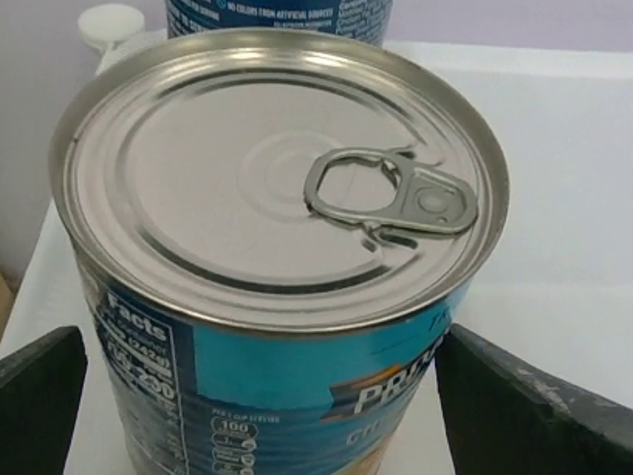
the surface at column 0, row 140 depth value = 17in
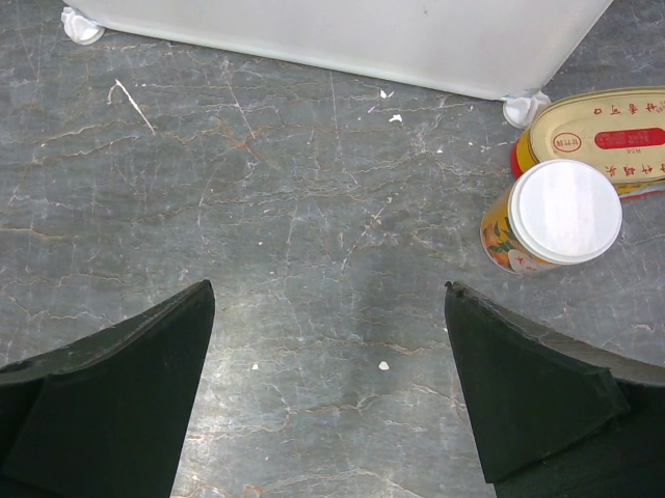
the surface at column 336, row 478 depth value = 12in
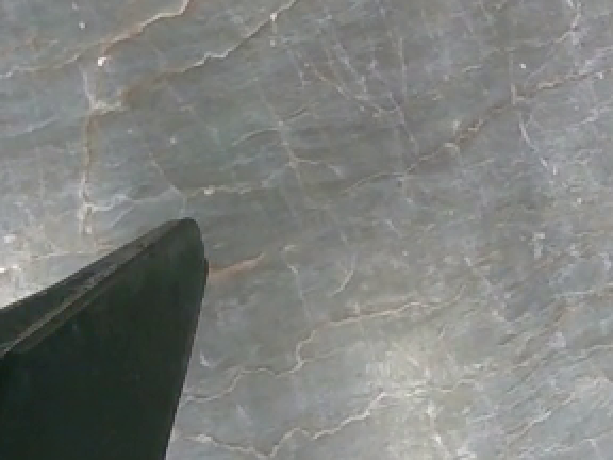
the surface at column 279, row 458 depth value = 12in
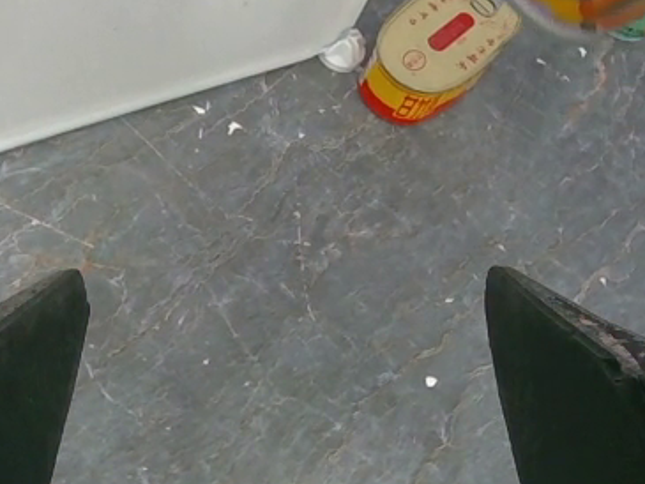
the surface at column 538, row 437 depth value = 5in
